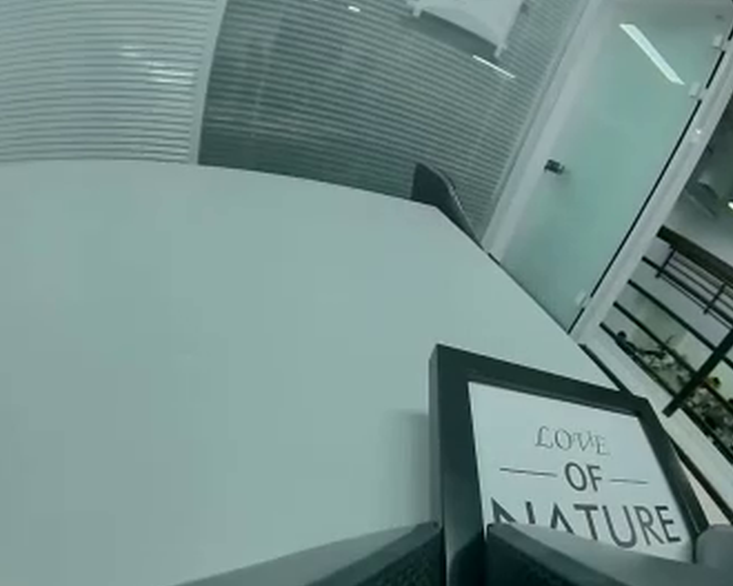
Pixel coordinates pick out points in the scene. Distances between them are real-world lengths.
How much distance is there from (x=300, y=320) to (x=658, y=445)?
0.818ft

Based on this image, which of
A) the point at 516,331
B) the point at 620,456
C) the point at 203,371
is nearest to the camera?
the point at 620,456

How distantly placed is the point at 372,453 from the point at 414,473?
2.5 cm

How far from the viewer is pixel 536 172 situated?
2.268m

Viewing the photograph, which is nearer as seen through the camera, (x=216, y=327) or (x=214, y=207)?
(x=216, y=327)

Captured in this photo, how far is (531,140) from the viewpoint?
3.843ft

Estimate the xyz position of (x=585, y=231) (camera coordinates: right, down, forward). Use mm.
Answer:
(1319, -440, 1824)

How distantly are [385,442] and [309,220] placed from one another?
34.4 cm

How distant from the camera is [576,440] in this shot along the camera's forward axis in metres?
0.119

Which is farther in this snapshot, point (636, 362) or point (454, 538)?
point (636, 362)

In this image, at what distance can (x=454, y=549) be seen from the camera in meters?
0.086

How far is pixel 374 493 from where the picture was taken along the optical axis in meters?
0.143

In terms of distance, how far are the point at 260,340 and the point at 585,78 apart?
8.797 feet

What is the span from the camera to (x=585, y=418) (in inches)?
4.98

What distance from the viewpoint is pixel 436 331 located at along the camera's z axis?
0.284m

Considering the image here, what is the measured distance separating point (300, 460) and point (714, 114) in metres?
2.296

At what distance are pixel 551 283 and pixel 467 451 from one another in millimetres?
2276

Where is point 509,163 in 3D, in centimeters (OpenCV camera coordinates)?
(52.4, -52.4, 121.8)

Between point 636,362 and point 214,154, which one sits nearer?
point 214,154

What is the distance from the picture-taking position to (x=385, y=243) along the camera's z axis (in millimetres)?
444

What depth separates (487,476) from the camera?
0.108 metres

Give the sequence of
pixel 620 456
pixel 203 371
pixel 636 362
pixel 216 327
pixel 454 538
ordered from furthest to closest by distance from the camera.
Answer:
pixel 636 362
pixel 216 327
pixel 203 371
pixel 620 456
pixel 454 538

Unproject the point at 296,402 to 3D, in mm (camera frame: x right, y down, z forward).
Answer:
(-42, 61, 189)
